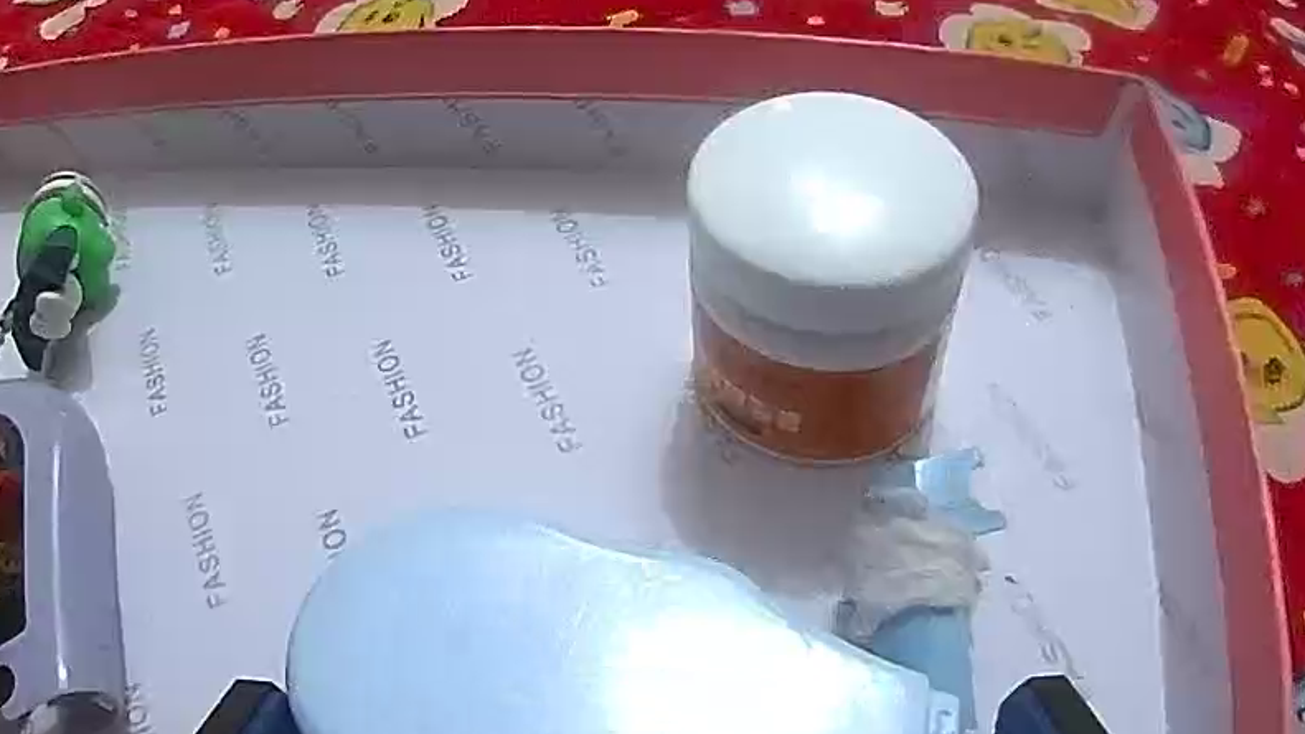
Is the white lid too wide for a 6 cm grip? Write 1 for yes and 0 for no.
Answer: 0
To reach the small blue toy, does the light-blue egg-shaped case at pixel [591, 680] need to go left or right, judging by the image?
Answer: right
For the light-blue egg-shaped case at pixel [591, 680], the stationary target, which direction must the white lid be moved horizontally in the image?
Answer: left
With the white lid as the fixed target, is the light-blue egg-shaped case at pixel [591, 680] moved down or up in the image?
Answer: up
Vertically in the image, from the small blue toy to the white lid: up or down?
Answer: up
